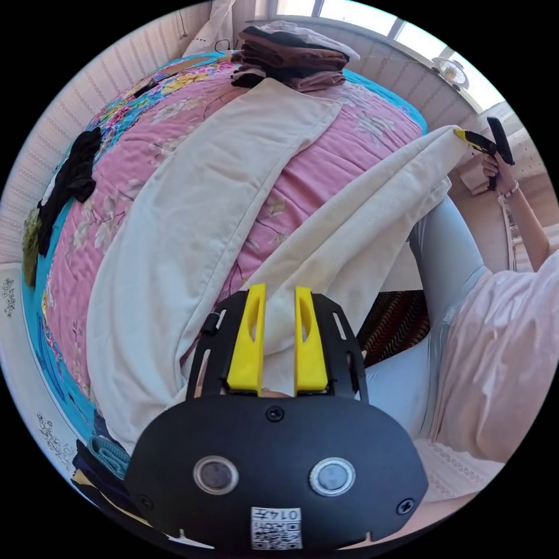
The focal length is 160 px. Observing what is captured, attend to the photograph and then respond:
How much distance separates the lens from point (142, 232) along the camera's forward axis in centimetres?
21.0

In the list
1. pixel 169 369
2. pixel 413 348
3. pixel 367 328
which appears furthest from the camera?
pixel 367 328

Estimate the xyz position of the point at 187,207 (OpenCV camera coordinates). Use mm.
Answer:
(-155, -128, 223)

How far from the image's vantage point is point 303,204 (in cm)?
23.7

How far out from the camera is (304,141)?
0.725 feet

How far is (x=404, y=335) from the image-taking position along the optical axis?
0.359m

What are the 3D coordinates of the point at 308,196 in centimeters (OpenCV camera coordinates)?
(4.1, -14.1, 23.7)

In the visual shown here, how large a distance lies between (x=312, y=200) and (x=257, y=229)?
0.322 ft

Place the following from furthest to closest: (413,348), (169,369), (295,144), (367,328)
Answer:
1. (367,328)
2. (413,348)
3. (295,144)
4. (169,369)

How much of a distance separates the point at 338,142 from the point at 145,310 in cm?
46.4

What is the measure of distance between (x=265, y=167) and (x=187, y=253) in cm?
17.7

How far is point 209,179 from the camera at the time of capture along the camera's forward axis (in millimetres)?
225

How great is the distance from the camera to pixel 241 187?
0.218 meters

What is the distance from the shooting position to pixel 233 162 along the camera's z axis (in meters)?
0.224

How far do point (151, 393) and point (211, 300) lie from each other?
17.4cm

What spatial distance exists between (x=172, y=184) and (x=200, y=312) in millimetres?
239

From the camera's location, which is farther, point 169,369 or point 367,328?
point 367,328

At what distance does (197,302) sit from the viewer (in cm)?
20.2

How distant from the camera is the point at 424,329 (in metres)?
0.310

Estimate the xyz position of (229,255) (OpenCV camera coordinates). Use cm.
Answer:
(-7.4, -4.1, 21.7)

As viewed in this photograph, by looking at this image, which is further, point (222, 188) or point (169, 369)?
point (222, 188)

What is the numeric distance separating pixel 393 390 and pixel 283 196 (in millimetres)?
394

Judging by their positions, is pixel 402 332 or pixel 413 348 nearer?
pixel 413 348
